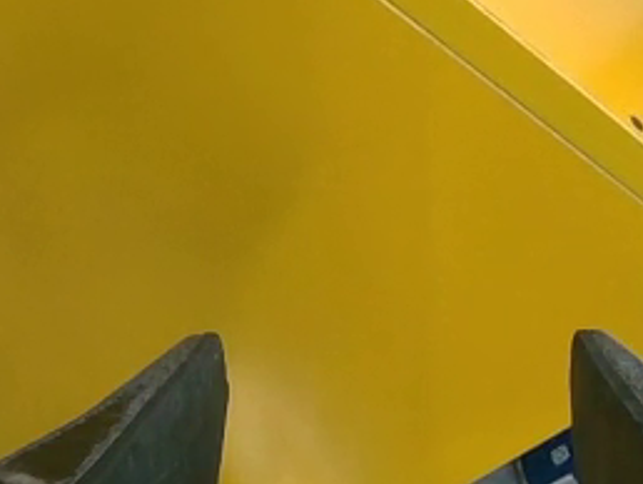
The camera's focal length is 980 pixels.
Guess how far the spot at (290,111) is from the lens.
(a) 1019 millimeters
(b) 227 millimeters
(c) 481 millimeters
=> b
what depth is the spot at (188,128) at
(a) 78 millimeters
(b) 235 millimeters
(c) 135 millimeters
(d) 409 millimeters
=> b
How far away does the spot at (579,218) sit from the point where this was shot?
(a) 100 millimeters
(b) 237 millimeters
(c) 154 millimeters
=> b
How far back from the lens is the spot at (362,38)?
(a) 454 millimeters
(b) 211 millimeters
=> b
